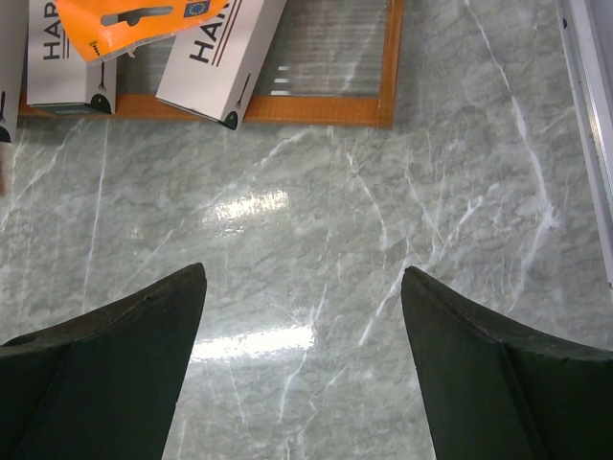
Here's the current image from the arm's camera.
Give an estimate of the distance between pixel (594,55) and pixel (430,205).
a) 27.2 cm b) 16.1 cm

b) 16.1 cm

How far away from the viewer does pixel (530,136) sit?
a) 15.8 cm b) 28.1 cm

b) 28.1 cm

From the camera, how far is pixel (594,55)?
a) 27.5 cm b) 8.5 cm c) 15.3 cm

a) 27.5 cm

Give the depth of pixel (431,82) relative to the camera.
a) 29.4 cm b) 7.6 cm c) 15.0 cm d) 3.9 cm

a) 29.4 cm

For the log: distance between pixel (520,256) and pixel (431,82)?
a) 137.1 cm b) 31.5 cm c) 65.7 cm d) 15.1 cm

d) 15.1 cm

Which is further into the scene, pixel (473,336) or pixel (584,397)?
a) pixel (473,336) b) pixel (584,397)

a) pixel (473,336)

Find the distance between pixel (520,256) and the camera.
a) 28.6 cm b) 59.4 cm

a) 28.6 cm

